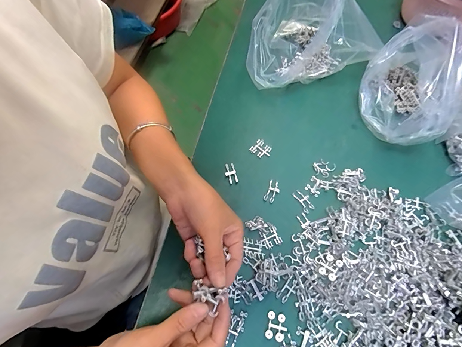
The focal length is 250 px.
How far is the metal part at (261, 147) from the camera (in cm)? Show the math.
Edges: (255, 142), (269, 156)
Real size ≈ 3.1 cm
Size in pixels = √((269 - 255)² + (156 - 142)²) = 20 px
Depth = focal length × real size / size in pixels = 250 × 3.1 / 20 = 38.8 cm
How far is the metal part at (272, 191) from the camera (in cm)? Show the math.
Edges: (277, 181), (268, 202)
Real size ≈ 3.3 cm
Size in pixels = √((277 - 268)² + (202 - 181)²) = 23 px
Depth = focal length × real size / size in pixels = 250 × 3.3 / 23 = 35.9 cm
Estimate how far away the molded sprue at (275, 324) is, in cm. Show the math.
Edges: (279, 313), (279, 342)
Real size ≈ 3.5 cm
Size in pixels = 342 - 313 = 29 px
Depth = focal length × real size / size in pixels = 250 × 3.5 / 29 = 30.2 cm
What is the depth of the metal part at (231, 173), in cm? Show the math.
Edges: (226, 163), (231, 184)
Real size ≈ 3.3 cm
Size in pixels = √((231 - 226)² + (184 - 163)²) = 22 px
Depth = focal length × real size / size in pixels = 250 × 3.3 / 22 = 37.5 cm
